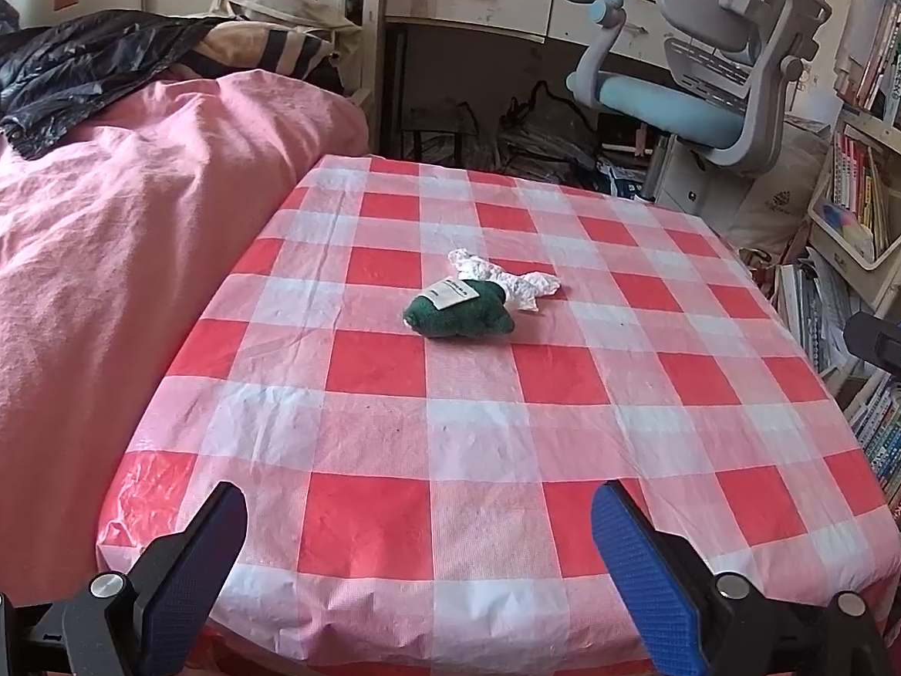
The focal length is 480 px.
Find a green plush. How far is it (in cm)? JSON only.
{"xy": [472, 319], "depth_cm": 29.5}
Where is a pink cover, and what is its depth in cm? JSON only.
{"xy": [416, 482], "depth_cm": 22.1}
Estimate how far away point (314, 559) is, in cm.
18.4
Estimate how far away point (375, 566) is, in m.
0.185
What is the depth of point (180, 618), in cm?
7.2
